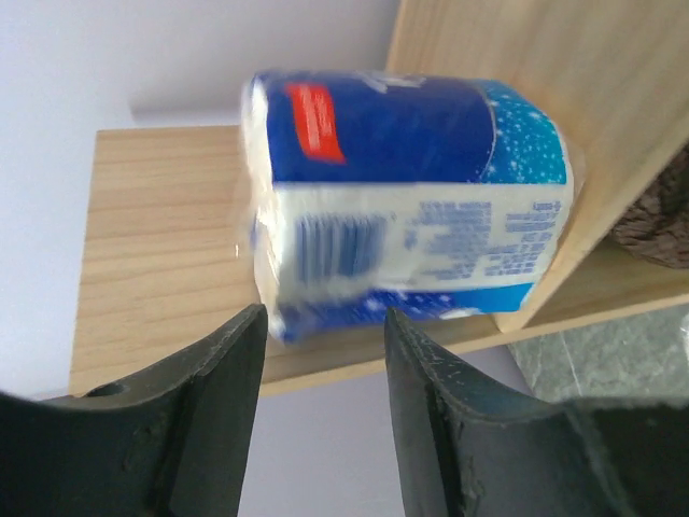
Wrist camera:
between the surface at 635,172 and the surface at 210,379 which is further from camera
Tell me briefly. The surface at 635,172 lies farther out.
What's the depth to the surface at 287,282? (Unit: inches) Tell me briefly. Approximately 5.8 in.
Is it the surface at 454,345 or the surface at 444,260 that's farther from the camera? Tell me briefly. The surface at 454,345 is further.
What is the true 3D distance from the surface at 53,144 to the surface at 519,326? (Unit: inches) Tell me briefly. approx 13.1 in
